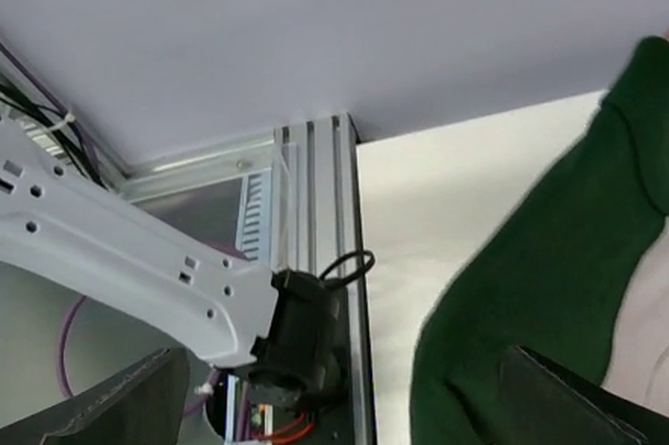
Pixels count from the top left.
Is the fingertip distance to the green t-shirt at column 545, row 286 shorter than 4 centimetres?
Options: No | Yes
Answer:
No
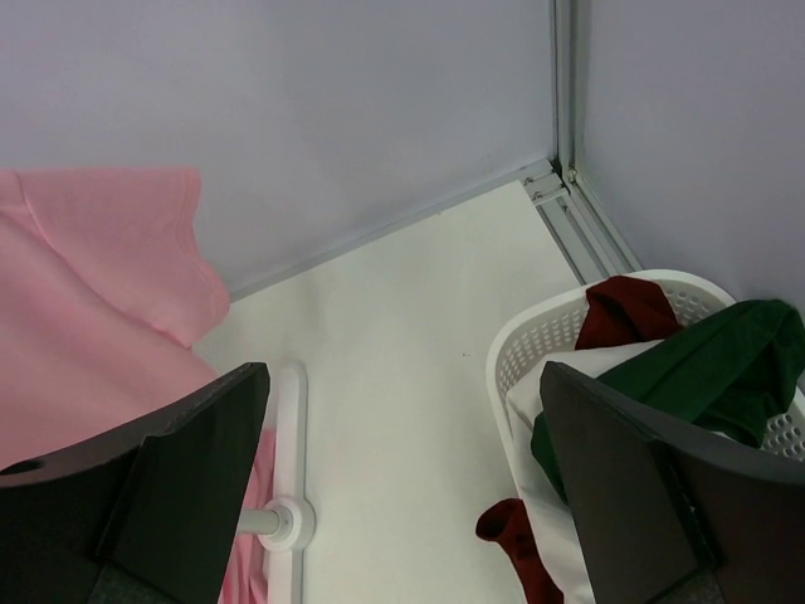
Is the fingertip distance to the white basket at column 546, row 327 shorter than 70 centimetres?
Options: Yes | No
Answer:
Yes
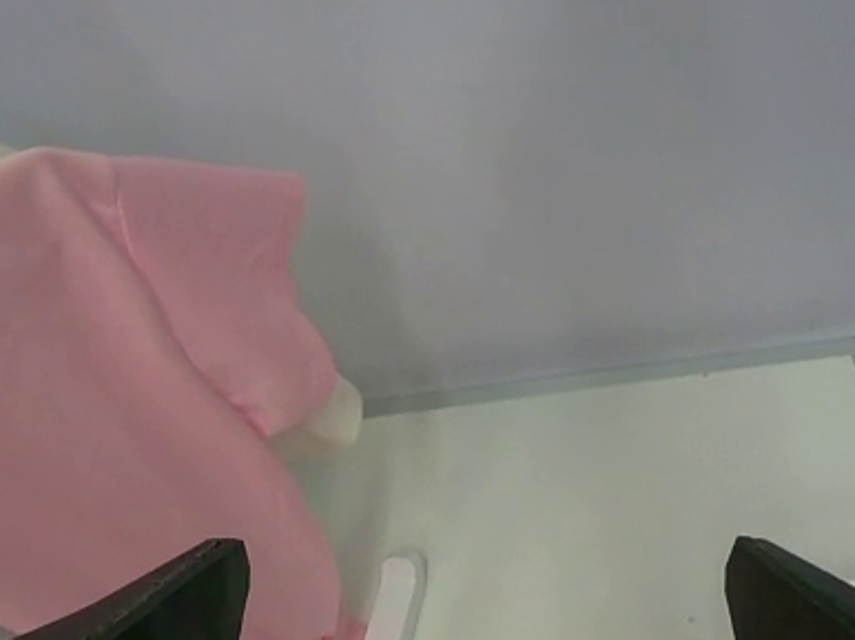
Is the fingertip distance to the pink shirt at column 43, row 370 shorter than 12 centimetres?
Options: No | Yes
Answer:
No
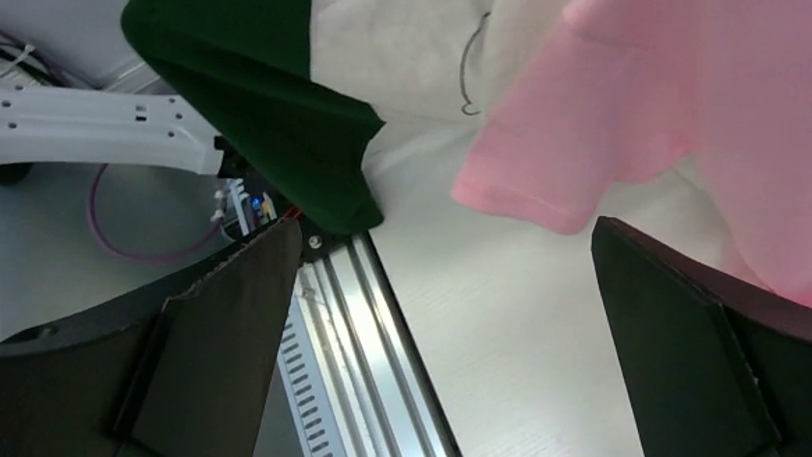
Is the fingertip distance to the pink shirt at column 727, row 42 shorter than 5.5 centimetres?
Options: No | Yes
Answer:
No
